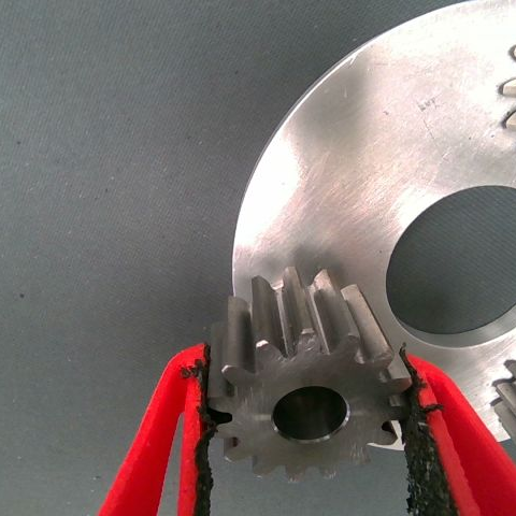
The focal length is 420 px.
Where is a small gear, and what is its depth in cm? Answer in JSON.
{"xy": [310, 381], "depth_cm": 8.0}
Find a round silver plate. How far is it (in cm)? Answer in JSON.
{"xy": [398, 129], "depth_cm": 10.4}
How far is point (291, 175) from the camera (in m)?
0.11
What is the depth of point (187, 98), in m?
0.11
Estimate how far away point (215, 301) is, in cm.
13.4
